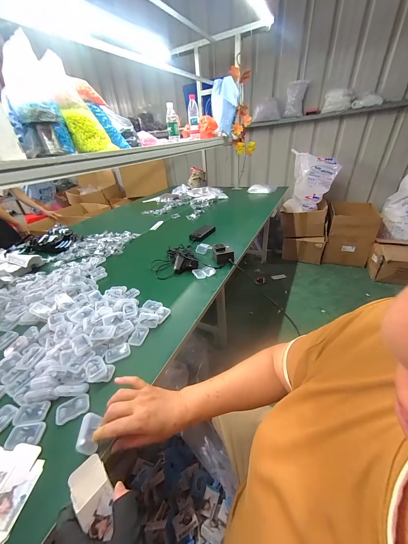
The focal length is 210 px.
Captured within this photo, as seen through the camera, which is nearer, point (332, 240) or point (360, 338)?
point (360, 338)

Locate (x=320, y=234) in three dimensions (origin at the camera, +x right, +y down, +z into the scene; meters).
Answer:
(1.028, -0.335, 1.833)

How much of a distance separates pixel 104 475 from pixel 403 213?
2.390 metres

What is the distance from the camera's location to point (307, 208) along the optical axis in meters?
1.903

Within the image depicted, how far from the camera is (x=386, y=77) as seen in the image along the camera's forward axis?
1.478 metres

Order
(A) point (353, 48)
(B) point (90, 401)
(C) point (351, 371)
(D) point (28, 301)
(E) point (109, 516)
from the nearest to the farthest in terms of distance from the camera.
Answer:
(C) point (351, 371) → (E) point (109, 516) → (B) point (90, 401) → (D) point (28, 301) → (A) point (353, 48)

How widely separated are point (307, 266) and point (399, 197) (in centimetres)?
90.4

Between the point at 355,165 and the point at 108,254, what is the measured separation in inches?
80.47

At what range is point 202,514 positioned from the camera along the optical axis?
0.572 m

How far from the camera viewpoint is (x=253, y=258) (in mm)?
2059

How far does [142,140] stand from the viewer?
998 mm

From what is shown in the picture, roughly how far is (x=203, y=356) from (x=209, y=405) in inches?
35.56

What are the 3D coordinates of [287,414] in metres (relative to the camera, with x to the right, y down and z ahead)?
(0.098, 0.168, 0.244)

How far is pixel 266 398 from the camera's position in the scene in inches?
15.92

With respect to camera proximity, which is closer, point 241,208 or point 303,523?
point 303,523

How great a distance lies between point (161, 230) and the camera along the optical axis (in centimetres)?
129.0

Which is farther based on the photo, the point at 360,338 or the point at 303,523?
the point at 360,338

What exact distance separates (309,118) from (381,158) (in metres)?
0.675

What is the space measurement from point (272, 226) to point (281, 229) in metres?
0.103

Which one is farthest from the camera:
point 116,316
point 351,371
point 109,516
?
point 116,316

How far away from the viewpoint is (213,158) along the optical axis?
168.6 cm

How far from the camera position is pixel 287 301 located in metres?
1.597

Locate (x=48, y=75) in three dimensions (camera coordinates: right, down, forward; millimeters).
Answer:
(-471, -594, 627)
